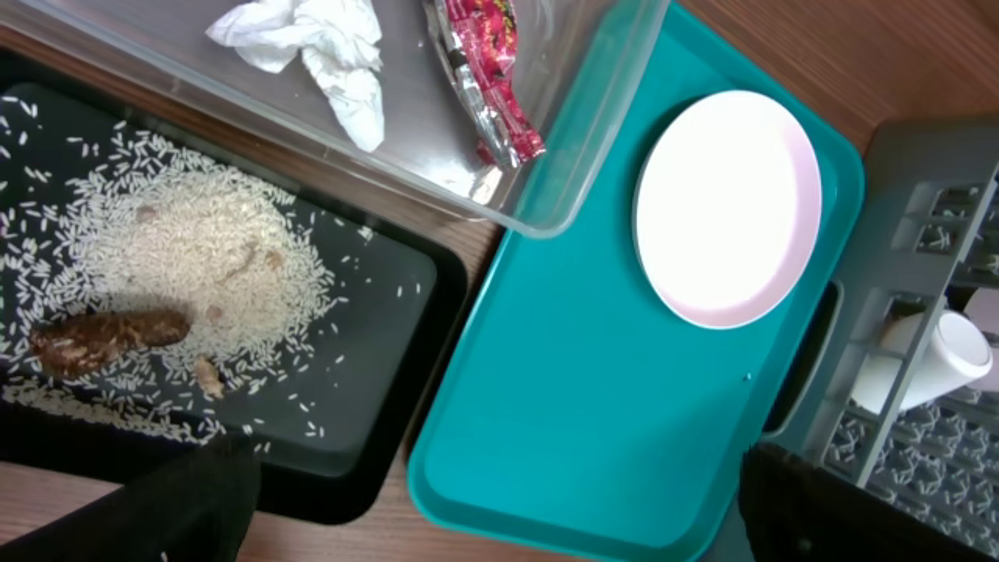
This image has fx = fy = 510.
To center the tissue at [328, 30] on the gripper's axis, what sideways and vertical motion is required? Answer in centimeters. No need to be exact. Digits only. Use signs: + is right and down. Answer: [-9, -7]
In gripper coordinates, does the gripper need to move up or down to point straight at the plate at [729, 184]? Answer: down
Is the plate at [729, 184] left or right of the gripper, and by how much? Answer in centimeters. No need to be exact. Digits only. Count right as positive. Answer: +19
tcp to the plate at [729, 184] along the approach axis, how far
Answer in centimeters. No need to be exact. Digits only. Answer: 34
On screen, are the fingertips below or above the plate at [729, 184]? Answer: below
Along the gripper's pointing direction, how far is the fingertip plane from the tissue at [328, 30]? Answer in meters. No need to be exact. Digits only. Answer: 0.21
